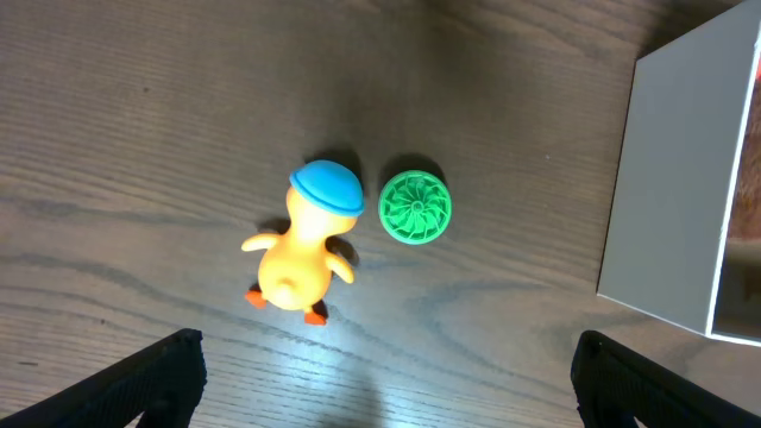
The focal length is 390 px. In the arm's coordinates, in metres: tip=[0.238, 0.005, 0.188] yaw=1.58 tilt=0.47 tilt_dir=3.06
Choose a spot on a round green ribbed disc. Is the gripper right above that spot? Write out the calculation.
Round green ribbed disc: pixel (416, 200)
Where the gripper would land: (369, 261)
Gap right in the picture ≈ 0.032 m
Gap up in the picture ≈ 0.046 m
Picture right, in the arm's axes = (cos(yaw), sin(yaw)) = (cos(1.58), sin(1.58)) = (-0.009, 1.000)
Picture up, in the arm's axes = (-sin(yaw), cos(yaw)) = (-1.000, -0.009)
Move = gap right * picture right + gap up * picture up = 0.032 * (-0.009, 1.000) + 0.046 * (-1.000, -0.009) = (-0.046, 0.032) m
New position = tip + move = (0.238, 0.005) + (-0.046, 0.032) = (0.192, 0.037) m
Distance to move = sqrt((-0.046)^2 + 0.032^2) = 0.056 m
Lined up (within 0.02 m)? 0.056 >= 0.02, so no
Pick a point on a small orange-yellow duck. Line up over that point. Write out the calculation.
Small orange-yellow duck: pixel (300, 265)
Where the gripper would land: (369, 261)
Gap right in the picture ≈ -0.046 m
Gap up in the picture ≈ 0.001 m
Picture right, in the arm's axes = (cos(yaw), sin(yaw)) = (cos(1.58), sin(1.58)) = (-0.009, 1.000)
Picture up, in the arm's axes = (-sin(yaw), cos(yaw)) = (-1.000, -0.009)
Move = gap right * picture right + gap up * picture up = -0.046 * (-0.009, 1.000) + 0.001 * (-1.000, -0.009) = (-0.001, -0.046) m
New position = tip + move = (0.238, 0.005) + (-0.001, -0.046) = (0.237, -0.041) m
Distance to move = sqrt((-0.001)^2 + (-0.046)^2) = 0.046 m
Lined up to begin with (within 0.02 m)? 0.046 >= 0.02, so no
